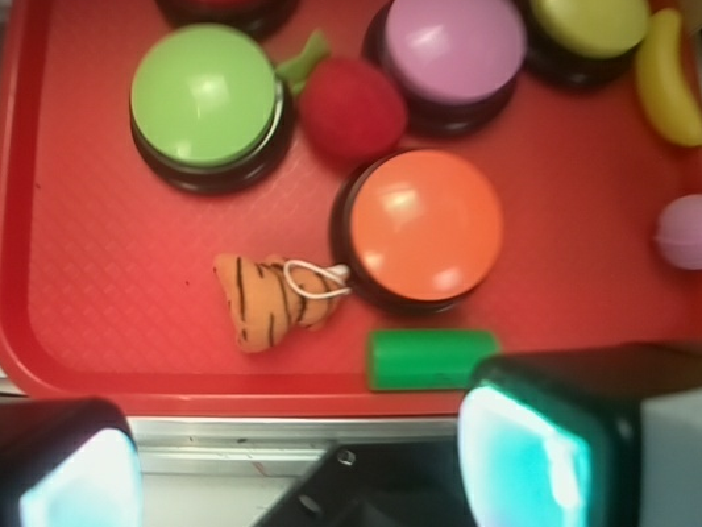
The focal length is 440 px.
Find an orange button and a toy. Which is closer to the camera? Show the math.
Orange button: at (427, 212), depth ≈ 20.2 cm
Toy: at (671, 104), depth ≈ 23.4 cm
Comparison: 20.2 < 23.4
Closer: orange button
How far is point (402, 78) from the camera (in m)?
0.216
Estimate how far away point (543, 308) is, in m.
0.236
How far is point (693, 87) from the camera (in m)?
0.244
